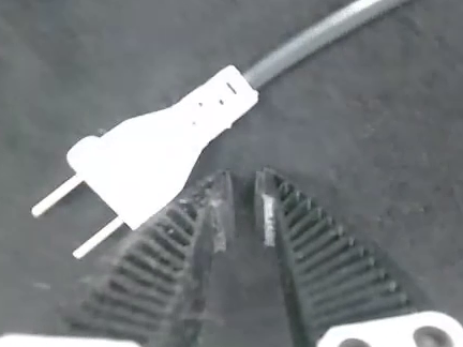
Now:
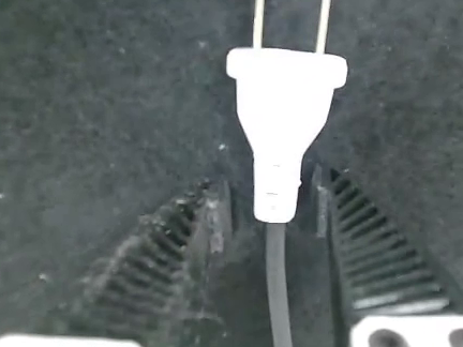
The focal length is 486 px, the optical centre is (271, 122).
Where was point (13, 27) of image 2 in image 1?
out of view
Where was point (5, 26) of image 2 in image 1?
out of view
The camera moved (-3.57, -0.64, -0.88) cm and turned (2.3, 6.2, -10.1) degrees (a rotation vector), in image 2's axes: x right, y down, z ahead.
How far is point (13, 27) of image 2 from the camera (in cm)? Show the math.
Match in image 1: out of view, so can't triangulate
Depth by eye ~ 9.3 cm
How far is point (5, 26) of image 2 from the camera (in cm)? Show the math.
Match in image 1: out of view, so can't triangulate
Depth by eye ~ 9.3 cm
